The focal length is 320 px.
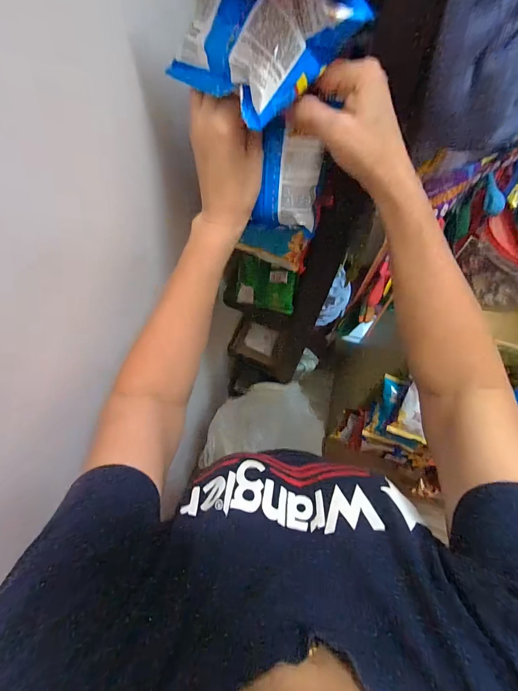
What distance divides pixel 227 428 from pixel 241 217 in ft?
2.030

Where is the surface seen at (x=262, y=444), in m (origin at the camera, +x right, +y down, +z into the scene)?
(0.009, 0.255, 0.815)

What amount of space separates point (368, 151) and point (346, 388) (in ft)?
3.982

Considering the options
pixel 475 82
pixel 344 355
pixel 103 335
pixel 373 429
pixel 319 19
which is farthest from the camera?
pixel 344 355

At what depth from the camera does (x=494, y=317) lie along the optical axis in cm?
62.9

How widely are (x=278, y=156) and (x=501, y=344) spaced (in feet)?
1.635

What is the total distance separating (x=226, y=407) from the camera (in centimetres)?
83.7

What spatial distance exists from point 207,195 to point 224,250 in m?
0.051

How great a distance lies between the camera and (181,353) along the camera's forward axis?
1.071 ft

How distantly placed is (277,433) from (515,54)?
0.732 metres

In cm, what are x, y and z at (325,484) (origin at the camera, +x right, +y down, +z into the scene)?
(6.1, 12.8, 29.3)

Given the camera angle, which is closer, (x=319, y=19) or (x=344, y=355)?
(x=319, y=19)

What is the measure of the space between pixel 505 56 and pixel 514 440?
0.966ft

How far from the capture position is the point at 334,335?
4.532 feet

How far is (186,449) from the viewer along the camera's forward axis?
87.0 centimetres

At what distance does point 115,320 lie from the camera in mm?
366

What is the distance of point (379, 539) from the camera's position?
0.758ft

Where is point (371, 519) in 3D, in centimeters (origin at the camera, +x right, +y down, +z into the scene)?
(8.9, 13.7, 25.0)

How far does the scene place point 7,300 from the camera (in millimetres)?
335

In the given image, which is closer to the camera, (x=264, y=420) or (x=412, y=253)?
(x=412, y=253)

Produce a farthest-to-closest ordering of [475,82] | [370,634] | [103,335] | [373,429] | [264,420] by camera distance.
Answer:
[264,420] > [373,429] > [103,335] > [475,82] > [370,634]

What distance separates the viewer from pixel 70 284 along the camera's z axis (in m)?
0.320

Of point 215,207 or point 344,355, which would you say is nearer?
point 215,207
